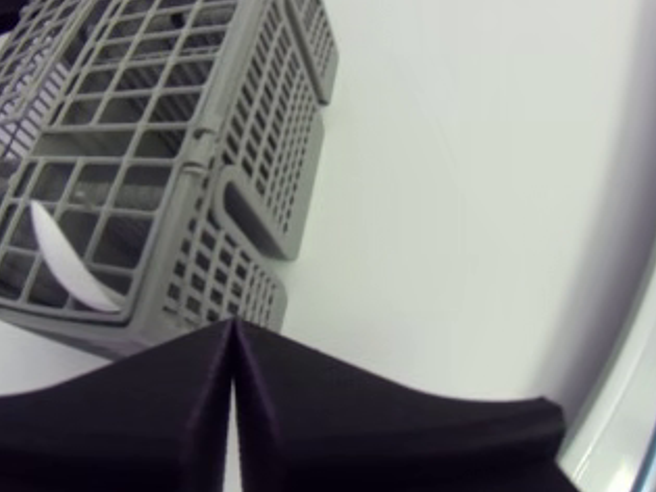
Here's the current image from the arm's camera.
[INFO] viewer distance to the spot at [94, 180]: 14.3cm.
[INFO] d(the spot at [94, 180], the spot at [455, 224]): 16.8cm.
[INFO] estimated depth of the spot at [461, 445]: 4.2cm.
[INFO] more distant: the spot at [513, 309] or the spot at [515, 117]: The spot at [515, 117].
